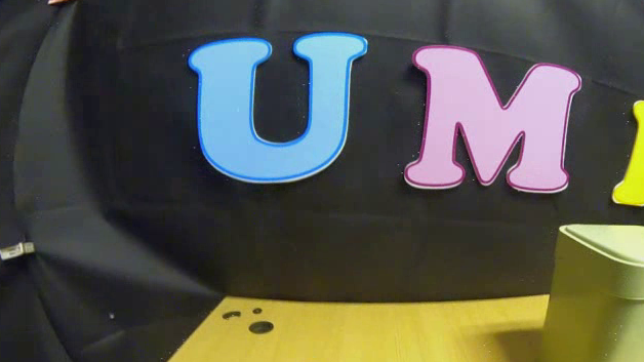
Tell me if the bin at 622,311 is farther away than the surface at 166,253. Return a boolean.
False
Determine the additional camera distance of the surface at 175,185 over the surface at 529,336. In centimetres, please. Leave out the unit.
16.8
how about the surface at 338,115, is it farther than 90 centimeters from the camera
Return a boolean.
False
What distance is the surface at 500,91 from the camera at (centimetres)? Leave out the unit.
55.8
The surface at 597,173 or the surface at 166,308: which one is farther away from the camera?
surface at 166,308
